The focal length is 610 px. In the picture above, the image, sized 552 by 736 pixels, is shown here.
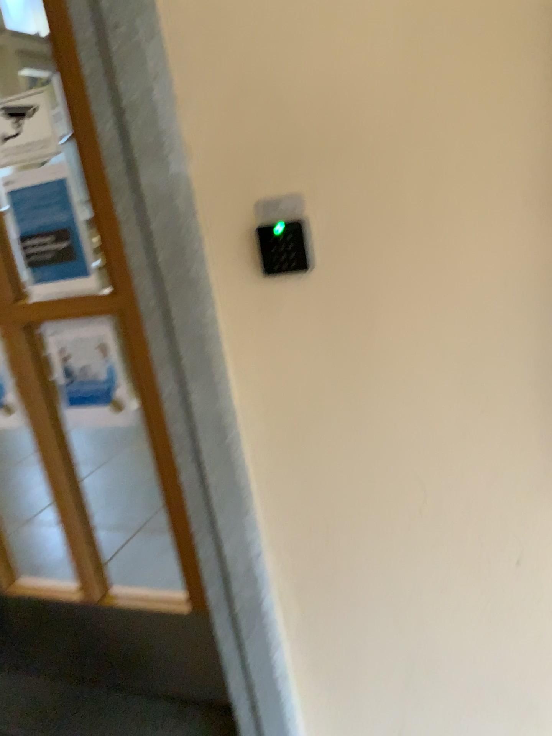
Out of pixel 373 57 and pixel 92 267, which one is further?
pixel 92 267

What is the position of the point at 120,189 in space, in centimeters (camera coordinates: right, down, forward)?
(-26, -29, 105)

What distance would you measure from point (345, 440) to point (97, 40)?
78 centimetres

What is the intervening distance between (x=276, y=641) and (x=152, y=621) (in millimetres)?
602

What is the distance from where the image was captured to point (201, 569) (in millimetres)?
1233

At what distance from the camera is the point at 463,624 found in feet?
3.68

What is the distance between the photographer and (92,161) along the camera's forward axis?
1147mm

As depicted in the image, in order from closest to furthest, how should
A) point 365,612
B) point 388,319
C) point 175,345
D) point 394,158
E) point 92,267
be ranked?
point 394,158
point 388,319
point 175,345
point 365,612
point 92,267

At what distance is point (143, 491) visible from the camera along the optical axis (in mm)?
3205

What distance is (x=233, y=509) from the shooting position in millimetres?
1180

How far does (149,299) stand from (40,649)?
144cm

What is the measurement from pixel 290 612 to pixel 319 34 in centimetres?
104

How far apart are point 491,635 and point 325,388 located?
54 cm

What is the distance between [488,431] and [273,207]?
1.67ft

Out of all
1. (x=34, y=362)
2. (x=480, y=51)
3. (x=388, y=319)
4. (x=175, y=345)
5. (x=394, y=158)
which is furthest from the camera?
(x=34, y=362)

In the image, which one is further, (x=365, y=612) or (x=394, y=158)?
(x=365, y=612)

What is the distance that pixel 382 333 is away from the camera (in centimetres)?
102

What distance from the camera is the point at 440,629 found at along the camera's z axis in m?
1.14

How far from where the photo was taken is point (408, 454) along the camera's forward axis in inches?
41.8

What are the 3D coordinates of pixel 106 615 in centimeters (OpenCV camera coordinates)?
(-49, 75, 180)

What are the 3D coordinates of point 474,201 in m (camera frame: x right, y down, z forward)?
(0.30, -0.23, 0.91)

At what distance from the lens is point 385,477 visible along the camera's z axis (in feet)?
3.57

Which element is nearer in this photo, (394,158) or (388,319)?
(394,158)
